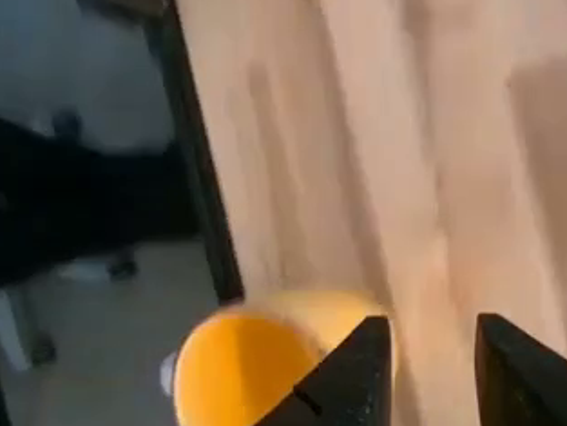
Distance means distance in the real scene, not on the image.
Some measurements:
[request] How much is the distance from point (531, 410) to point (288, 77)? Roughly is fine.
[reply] About 30 centimeters
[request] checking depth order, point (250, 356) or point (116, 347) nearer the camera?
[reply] Point (250, 356)
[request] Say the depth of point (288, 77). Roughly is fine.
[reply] About 35 centimeters
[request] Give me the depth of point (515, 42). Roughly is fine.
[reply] About 28 centimeters
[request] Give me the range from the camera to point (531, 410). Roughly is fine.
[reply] About 7 centimeters
